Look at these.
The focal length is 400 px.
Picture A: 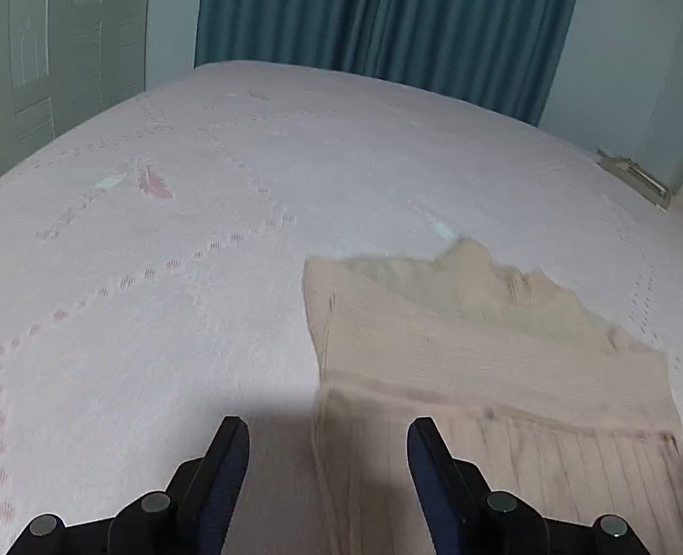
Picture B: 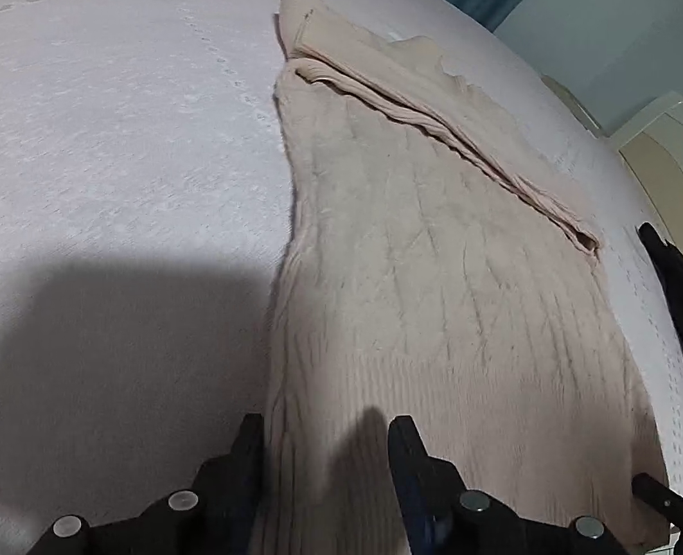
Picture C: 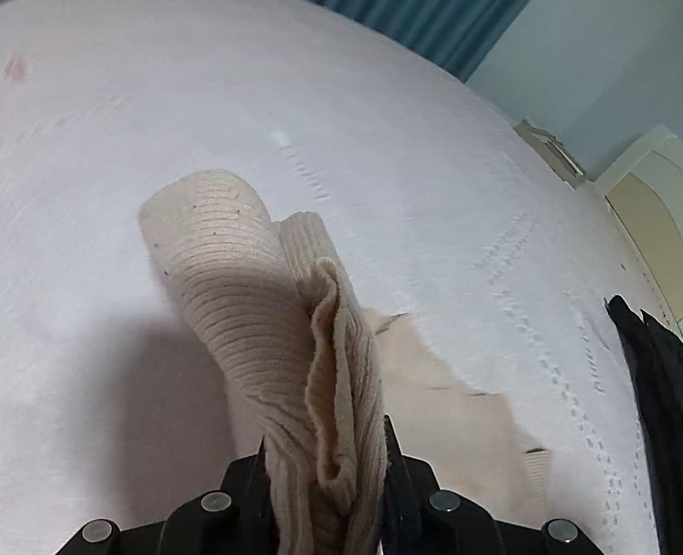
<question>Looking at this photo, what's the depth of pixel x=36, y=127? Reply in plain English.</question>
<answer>Pixel x=36, y=127 sits about 28.5 centimeters away.</answer>
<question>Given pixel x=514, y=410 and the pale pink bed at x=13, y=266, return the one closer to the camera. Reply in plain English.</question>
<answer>The pale pink bed at x=13, y=266 is closest.</answer>
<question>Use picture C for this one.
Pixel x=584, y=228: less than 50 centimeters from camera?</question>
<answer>No.</answer>
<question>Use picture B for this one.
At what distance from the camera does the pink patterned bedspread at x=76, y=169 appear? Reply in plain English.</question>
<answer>It's about 13.2 centimeters away.</answer>
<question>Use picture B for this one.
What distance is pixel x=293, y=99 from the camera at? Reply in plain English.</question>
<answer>Close to 22.3 centimeters.</answer>
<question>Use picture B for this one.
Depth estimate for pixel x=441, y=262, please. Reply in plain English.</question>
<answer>Roughly 19.7 centimeters.</answer>
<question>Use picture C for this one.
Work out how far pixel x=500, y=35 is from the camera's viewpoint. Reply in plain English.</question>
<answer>It's about 161.6 centimeters away.</answer>
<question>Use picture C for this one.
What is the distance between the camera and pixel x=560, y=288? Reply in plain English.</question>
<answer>Roughly 60.6 centimeters from the viewpoint.</answer>
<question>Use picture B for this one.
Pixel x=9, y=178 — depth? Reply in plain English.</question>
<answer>Depth: 11.3 centimeters.</answer>
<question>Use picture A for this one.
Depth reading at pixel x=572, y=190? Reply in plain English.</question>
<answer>That's 80.0 centimeters.</answer>
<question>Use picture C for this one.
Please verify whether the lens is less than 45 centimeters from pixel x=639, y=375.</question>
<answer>No.</answer>
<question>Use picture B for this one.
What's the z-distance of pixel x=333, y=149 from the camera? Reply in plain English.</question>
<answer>Looks like 20.9 centimeters.</answer>
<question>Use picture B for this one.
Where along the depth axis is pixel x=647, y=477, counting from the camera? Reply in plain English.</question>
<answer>It's 18.6 centimeters away.</answer>
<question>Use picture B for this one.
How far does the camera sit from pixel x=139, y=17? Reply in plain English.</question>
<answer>Estimated at 21.7 centimeters.</answer>
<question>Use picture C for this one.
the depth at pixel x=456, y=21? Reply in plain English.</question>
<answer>It's about 161.5 centimeters away.</answer>
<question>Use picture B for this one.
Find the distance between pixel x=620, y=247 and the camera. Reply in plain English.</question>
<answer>It's 53.5 centimeters away.</answer>
